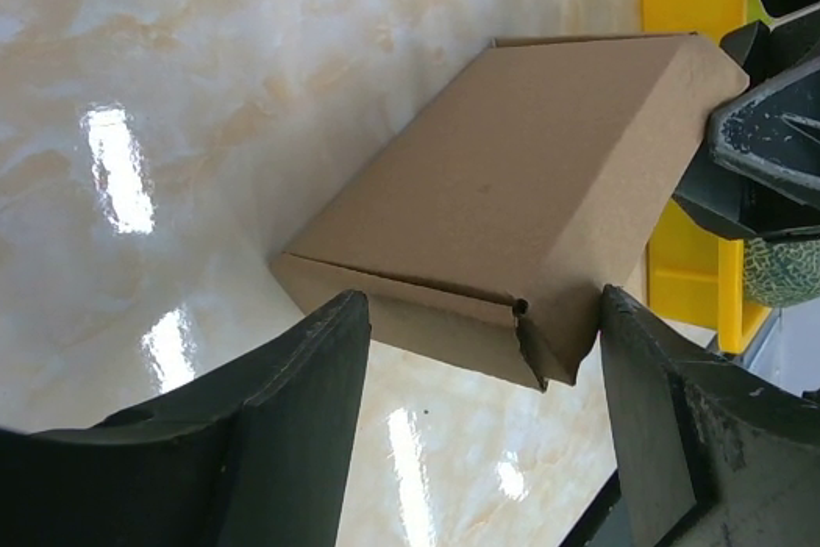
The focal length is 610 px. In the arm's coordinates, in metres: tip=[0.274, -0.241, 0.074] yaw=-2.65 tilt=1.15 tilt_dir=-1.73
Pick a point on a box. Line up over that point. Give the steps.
Box: pixel (519, 197)
Spot straight below the gripper: (480, 304)
Offset right in the picture ≈ 0.015 m
Offset up in the picture ≈ 0.025 m
Picture right, in the arm's axes = (cos(yaw), sin(yaw)) = (cos(-2.65), sin(-2.65)) = (-0.882, -0.472)
Picture up, in the arm's axes = (-sin(yaw), cos(yaw)) = (0.472, -0.882)
Move = offset right · picture right + offset up · picture up = 0.015 · (-0.882, -0.472) + 0.025 · (0.472, -0.882) = (-0.001, -0.029) m
Target = tip + move = (0.274, -0.241) + (-0.001, -0.029) = (0.273, -0.270) m
Distance to move = √((-0.001)² + (-0.029)²) = 0.029 m
Already lined up (within 0.02 m)? 0.029 ≥ 0.02, so no
